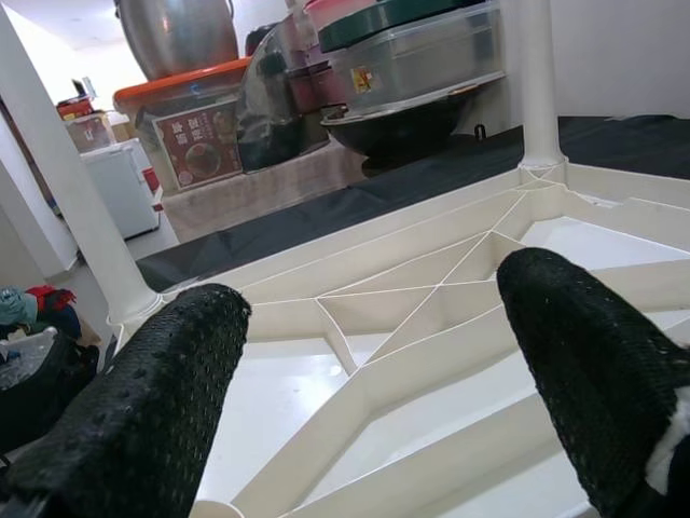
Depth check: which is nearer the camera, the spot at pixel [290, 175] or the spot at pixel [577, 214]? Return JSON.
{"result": "spot at pixel [577, 214]"}
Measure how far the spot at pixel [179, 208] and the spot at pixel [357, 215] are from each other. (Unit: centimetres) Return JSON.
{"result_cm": 68.5}
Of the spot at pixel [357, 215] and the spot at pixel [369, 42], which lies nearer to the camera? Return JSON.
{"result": "spot at pixel [357, 215]"}
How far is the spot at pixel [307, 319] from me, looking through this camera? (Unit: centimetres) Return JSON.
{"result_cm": 34.4}
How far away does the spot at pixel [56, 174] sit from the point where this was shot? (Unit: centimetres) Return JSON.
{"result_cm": 35.2}
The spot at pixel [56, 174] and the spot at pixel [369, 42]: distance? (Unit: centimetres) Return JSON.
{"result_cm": 69.7}
